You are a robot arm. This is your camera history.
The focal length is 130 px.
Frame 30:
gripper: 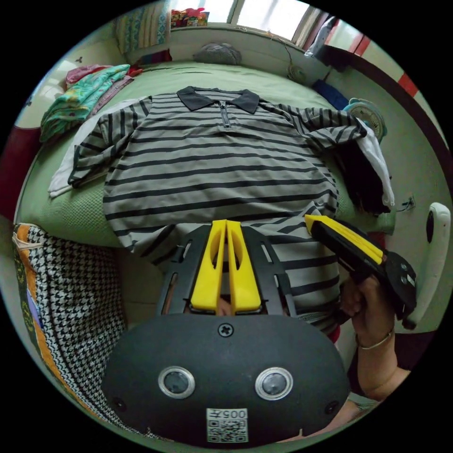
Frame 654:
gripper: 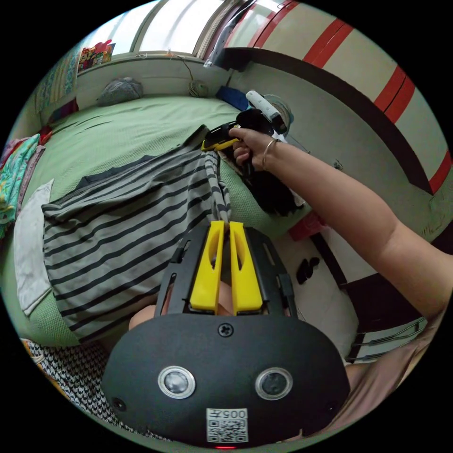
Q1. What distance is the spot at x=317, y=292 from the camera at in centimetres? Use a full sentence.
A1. From the viewpoint of this photo, the spot at x=317, y=292 is 105.4 centimeters away.

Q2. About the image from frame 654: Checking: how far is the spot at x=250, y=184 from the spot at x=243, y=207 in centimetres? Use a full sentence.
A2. Measured point to point, the spot at x=250, y=184 and the spot at x=243, y=207 are 8.2 centimeters apart.

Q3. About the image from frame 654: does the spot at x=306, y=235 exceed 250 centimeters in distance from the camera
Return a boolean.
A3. False

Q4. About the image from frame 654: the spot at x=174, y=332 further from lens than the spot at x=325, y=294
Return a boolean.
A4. False

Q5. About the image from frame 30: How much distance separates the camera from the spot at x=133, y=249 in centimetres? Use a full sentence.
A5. The spot at x=133, y=249 lies at roughly 21.1 centimeters from the camera.

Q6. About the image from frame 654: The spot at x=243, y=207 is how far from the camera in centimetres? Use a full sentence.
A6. The spot at x=243, y=207 has a depth from the camera of 41.4 centimeters.

